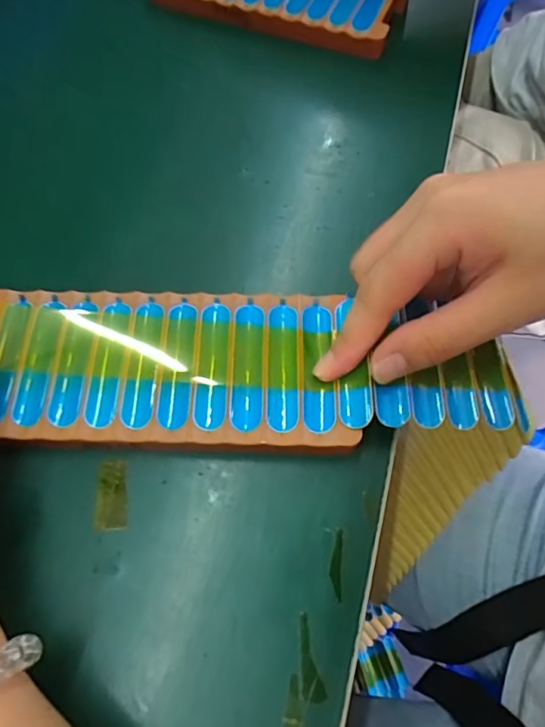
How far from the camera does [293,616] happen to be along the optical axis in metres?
0.20

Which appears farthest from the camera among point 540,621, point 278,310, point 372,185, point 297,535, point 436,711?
point 436,711

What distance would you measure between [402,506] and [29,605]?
0.26 m

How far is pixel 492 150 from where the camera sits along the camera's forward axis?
0.48 metres

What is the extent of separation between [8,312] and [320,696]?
21.3cm

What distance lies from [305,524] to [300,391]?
0.182ft

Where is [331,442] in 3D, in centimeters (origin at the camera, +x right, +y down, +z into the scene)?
(2.5, 3.3, 21.4)

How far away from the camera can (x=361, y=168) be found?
30.4 cm

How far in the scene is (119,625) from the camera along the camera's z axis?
7.73 inches

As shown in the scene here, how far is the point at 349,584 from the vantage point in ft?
0.67

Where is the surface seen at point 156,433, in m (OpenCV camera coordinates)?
(-0.049, 0.030, 0.215)

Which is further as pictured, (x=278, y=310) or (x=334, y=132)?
(x=334, y=132)

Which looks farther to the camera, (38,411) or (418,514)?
(418,514)

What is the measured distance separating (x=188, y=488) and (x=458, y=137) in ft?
1.40

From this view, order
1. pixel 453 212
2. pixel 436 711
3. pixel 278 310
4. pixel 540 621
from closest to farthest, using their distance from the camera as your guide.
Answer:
pixel 453 212 → pixel 278 310 → pixel 540 621 → pixel 436 711

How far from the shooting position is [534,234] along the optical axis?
0.611 ft

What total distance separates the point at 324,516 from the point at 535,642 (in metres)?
0.24

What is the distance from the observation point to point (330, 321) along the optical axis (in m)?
0.24

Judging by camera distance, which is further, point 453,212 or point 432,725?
point 432,725

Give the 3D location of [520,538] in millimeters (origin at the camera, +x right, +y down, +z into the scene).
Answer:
(185, 131, 388)

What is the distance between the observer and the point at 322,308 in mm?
243

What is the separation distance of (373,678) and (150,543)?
60.9 centimetres

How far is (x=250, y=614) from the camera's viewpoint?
7.71 inches
